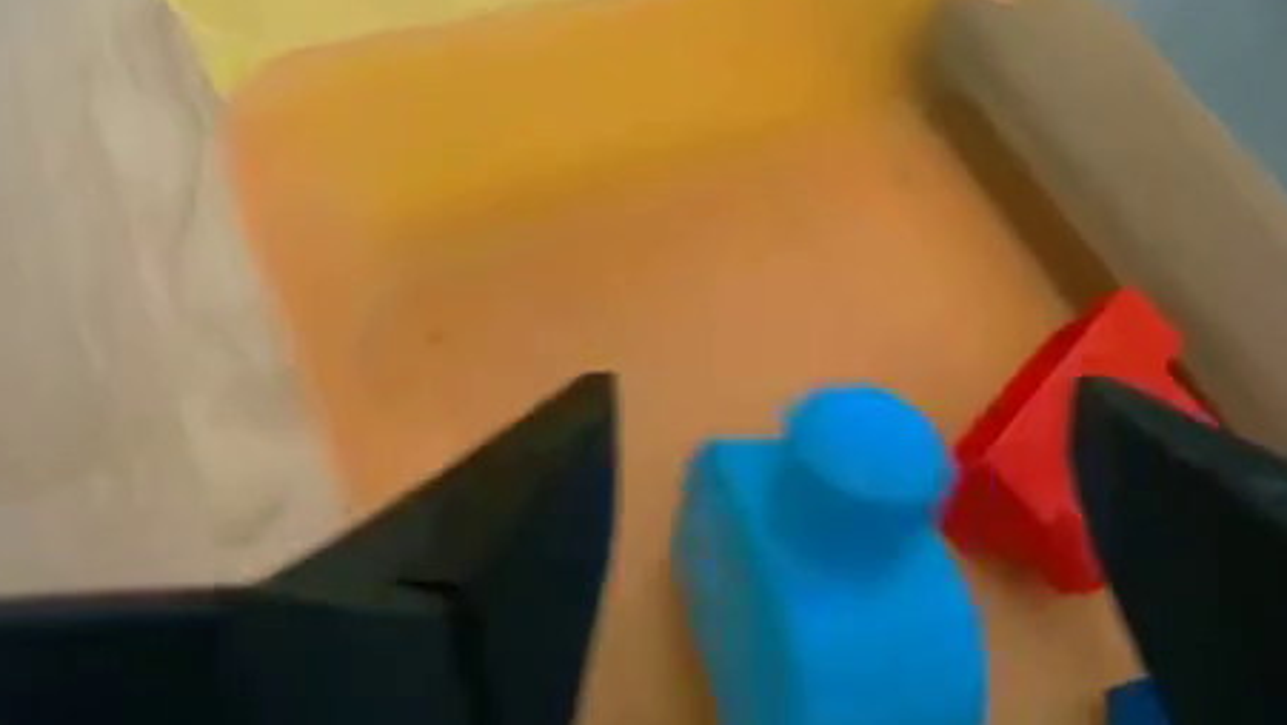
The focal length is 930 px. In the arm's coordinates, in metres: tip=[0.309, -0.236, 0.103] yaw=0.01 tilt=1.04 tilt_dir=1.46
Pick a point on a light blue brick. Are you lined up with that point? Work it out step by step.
Light blue brick: pixel (831, 552)
Where the gripper would land, going straight down: (758, 573)
Offset right in the image ≈ 0.011 m
Offset up in the image ≈ 0.003 m
Image right, in the arm's axes = (cos(yaw), sin(yaw)) = (cos(0.01), sin(0.01)) = (1.000, 0.010)
Image up, in the arm's axes = (-sin(yaw), cos(yaw)) = (-0.010, 1.000)
Move = offset right × image right + offset up × image up = 0.011 × (1.000, 0.010) + 0.003 × (-0.010, 1.000) = (0.011, 0.003) m
Target = tip + move = (0.309, -0.236) + (0.011, 0.003) = (0.320, -0.233) m
Length of the move = √(0.011² + 0.003²) = 0.011 m
Lined up (within 0.02 m)? 0.011 < 0.02, so yes
